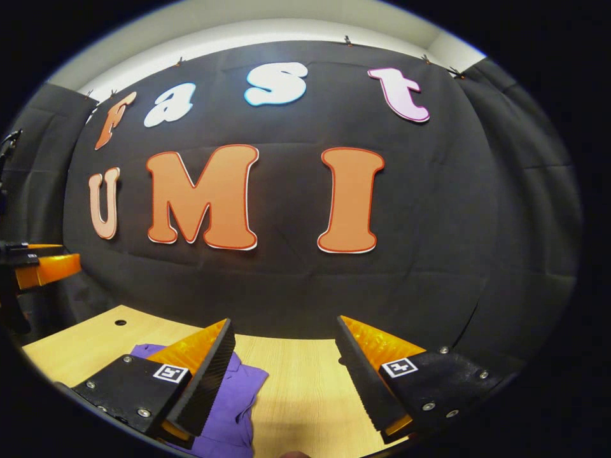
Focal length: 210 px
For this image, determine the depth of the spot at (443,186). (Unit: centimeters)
around 48 centimeters

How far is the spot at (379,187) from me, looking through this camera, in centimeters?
around 48 centimeters

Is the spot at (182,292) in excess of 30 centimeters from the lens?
yep

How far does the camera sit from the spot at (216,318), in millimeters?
around 582 millimeters

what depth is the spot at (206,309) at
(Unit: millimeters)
around 569 millimeters

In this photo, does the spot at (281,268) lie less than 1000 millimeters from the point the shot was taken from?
yep

